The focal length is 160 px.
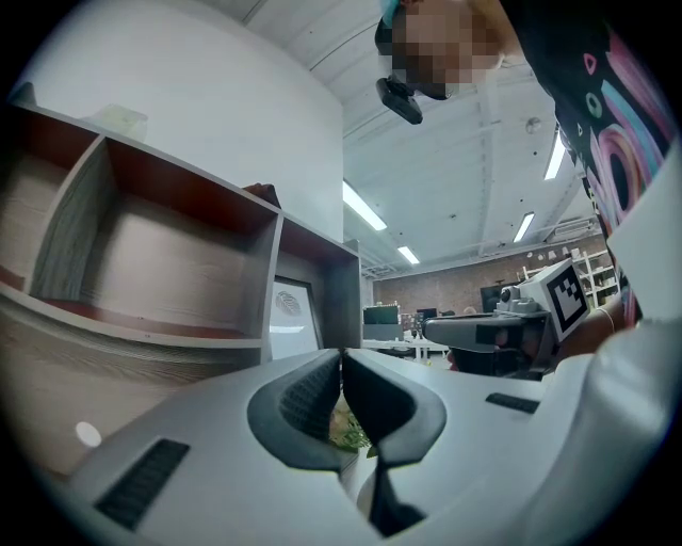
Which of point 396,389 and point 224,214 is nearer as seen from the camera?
point 396,389

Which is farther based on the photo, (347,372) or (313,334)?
(313,334)

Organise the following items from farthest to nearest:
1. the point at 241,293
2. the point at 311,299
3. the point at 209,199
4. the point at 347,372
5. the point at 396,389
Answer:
the point at 311,299 > the point at 241,293 > the point at 209,199 > the point at 347,372 > the point at 396,389

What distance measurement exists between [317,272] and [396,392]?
49.2 cm

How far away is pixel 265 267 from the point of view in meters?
0.28

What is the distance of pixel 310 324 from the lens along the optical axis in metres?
0.42

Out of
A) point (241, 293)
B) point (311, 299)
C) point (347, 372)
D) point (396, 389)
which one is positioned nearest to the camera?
point (396, 389)

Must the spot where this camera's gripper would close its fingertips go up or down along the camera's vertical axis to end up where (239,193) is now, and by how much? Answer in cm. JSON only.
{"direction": "up", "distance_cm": 18.8}

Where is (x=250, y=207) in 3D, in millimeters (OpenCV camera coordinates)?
(-171, -121, 266)

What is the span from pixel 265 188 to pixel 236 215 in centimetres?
8.6

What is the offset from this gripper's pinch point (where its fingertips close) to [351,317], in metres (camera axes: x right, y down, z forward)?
(0.019, 0.083, 0.362)

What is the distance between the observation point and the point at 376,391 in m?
0.07

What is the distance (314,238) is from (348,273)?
172 millimetres

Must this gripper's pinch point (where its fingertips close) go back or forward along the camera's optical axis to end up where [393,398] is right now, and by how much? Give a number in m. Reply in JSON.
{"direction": "back", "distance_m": 0.051}

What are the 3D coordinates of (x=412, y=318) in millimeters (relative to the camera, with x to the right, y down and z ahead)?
(1608, 1055, 3418)

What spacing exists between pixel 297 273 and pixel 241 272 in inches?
6.59

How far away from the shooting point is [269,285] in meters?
0.26

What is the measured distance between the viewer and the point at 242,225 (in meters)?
0.32

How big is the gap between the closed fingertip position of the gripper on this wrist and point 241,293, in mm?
310

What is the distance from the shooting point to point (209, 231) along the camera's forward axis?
29.1 cm

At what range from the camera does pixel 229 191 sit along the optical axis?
0.22 metres

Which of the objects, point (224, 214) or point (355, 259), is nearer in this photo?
point (224, 214)

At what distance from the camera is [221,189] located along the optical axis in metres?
0.21

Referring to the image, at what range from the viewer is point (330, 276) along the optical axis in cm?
54.4

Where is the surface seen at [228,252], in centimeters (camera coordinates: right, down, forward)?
(-26.0, -4.6, 32.3)

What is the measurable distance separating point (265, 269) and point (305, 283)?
0.662ft

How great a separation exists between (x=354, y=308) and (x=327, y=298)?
0.11m
